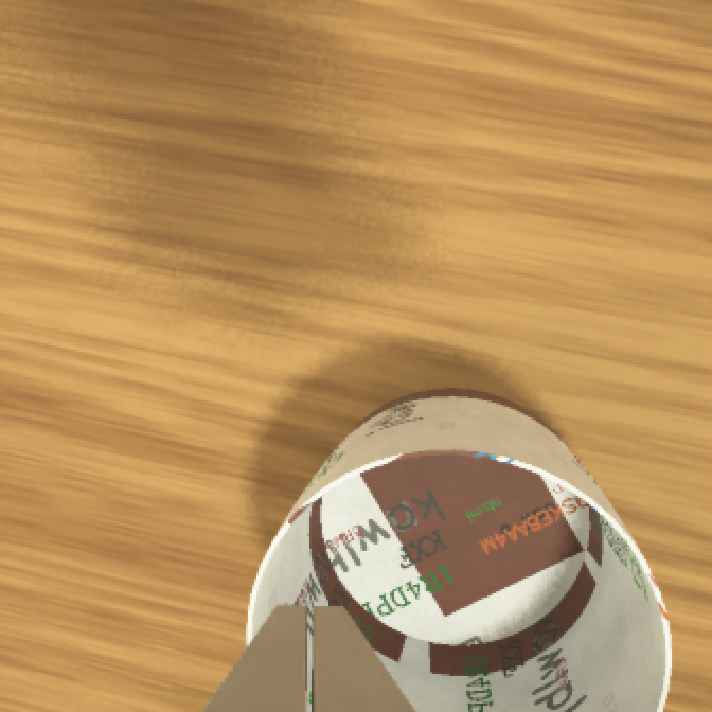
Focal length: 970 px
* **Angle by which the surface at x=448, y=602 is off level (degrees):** 0
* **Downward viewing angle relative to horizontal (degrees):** 77
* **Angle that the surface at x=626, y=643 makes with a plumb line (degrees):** 4
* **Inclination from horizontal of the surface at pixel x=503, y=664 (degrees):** 84
